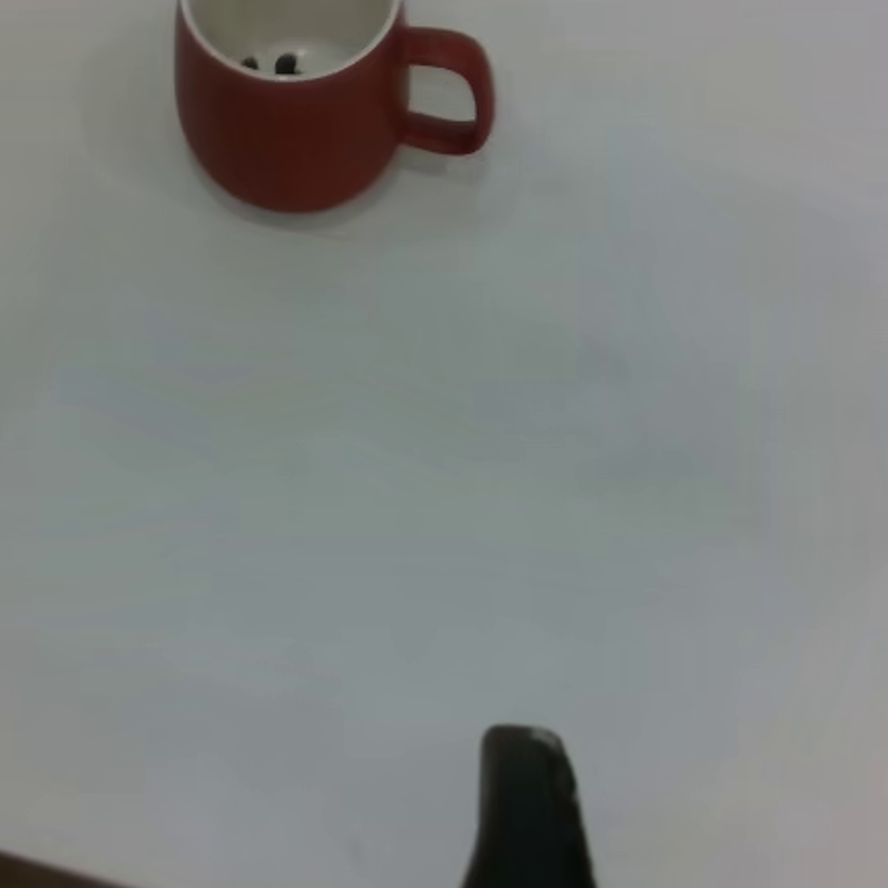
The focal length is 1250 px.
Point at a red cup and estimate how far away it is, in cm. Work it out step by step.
Pixel: (292, 93)
Edge pixels: (175, 91), (494, 91)
Span in pixels = 494 - 175 = 319 px
Physical span ~ 12.3 cm
Depth = focal length * physical span / span in pixels = 1250 * 12.3 / 319 = 48.2 cm
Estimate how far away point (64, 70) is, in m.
0.533
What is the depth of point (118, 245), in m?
0.508
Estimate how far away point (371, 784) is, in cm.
44.2
